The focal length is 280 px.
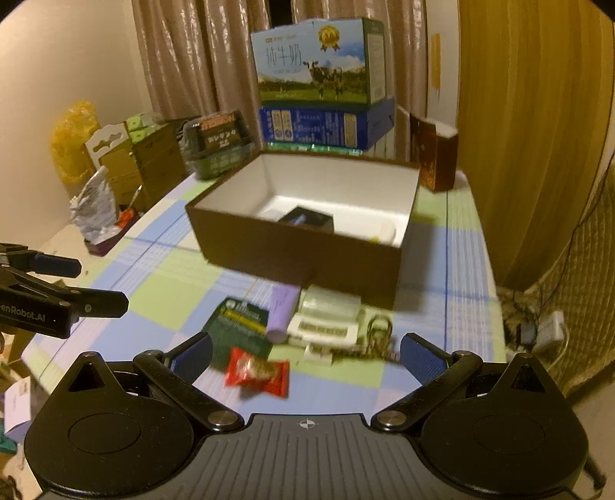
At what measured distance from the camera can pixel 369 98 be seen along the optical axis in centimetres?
48.8

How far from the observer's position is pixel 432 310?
0.374 meters

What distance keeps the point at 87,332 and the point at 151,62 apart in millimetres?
1986

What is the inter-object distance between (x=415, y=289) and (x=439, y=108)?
2.639 feet

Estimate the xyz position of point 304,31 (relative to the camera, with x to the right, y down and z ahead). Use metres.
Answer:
(-0.003, -0.467, 0.432)

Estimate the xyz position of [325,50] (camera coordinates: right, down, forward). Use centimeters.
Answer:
(3.9, -41.9, 44.6)

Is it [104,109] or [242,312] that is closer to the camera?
[242,312]

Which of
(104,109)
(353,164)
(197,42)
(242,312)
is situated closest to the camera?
(242,312)

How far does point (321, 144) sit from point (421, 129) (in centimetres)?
22.8

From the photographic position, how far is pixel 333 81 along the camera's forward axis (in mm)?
488

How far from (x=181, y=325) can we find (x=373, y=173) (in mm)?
423

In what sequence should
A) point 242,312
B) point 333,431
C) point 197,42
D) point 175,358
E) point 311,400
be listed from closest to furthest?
point 333,431 < point 175,358 < point 311,400 < point 242,312 < point 197,42

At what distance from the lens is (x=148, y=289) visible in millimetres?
463

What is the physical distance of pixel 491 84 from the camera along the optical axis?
487 mm

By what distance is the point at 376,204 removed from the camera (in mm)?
550

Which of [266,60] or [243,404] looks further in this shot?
[266,60]

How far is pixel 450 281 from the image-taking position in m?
0.407

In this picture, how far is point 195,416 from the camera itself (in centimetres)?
5.6

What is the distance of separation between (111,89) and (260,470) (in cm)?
223.8

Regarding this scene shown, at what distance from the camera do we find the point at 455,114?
59.6 centimetres

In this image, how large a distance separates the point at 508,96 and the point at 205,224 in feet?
2.471

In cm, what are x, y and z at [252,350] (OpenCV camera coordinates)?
(-6.6, 10.6, 34.3)

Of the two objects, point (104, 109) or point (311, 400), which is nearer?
point (311, 400)
